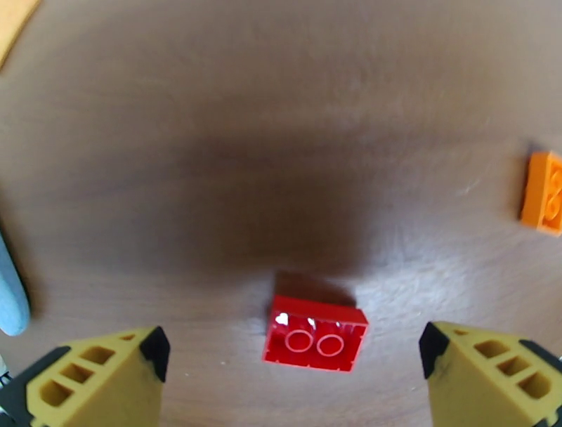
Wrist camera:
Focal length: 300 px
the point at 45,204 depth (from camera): 15cm
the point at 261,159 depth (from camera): 14cm
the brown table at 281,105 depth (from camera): 14cm
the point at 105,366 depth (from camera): 6cm
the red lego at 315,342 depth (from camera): 13cm
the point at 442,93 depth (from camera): 14cm
